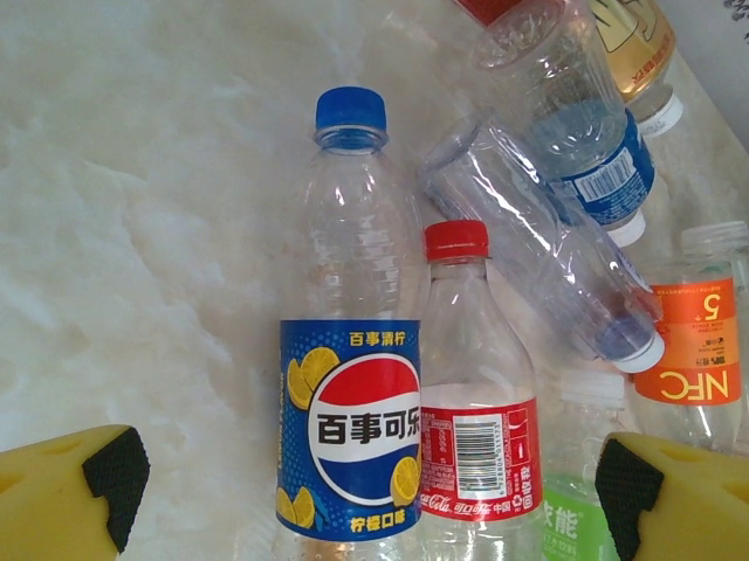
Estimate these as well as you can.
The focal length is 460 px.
how far sideways is the red-labelled Coke bottle at column 479, row 450 from the tool tip
In m, please. It comes to 0.044 m to the right.
Distance, please: fingertips to the blue-labelled Pepsi bottle at column 348, row 427. In m, please. Approximately 0.070 m.
Is the red-labelled Coke bottle at column 479, row 450 still farther away than 0.1 m along the line the tool tip is pointing? Return a boolean. false
